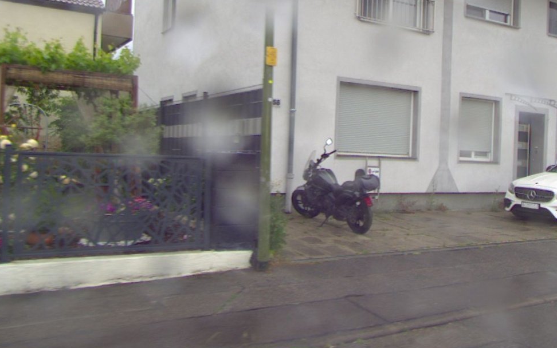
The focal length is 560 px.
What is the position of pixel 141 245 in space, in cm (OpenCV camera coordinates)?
(-152, 76, 635)

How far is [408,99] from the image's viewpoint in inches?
502

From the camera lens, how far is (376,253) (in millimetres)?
8248

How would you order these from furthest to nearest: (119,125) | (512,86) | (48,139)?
(48,139)
(512,86)
(119,125)

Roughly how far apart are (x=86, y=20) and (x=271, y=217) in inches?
701

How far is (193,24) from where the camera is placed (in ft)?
45.0

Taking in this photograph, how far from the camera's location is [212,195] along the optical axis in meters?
6.55

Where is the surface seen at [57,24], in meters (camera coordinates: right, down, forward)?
(-8.44, -5.51, 21.76)

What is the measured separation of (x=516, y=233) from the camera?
380 inches

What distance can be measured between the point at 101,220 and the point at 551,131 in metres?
13.1

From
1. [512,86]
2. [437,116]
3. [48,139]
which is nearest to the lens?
[437,116]

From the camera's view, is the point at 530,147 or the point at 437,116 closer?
the point at 437,116

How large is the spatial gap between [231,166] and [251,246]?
94 centimetres

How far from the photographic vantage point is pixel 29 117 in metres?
21.4

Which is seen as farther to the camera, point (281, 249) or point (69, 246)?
point (281, 249)

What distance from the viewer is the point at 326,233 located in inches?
343

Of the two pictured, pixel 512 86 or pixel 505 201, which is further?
pixel 512 86

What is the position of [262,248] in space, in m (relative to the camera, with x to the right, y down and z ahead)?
(-0.18, 0.82, 6.53)

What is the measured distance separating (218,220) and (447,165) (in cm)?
819

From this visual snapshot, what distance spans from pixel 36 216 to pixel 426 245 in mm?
5275

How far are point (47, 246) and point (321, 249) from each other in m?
3.38

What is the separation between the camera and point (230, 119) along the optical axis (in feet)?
25.6

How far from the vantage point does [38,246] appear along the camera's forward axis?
6498 mm
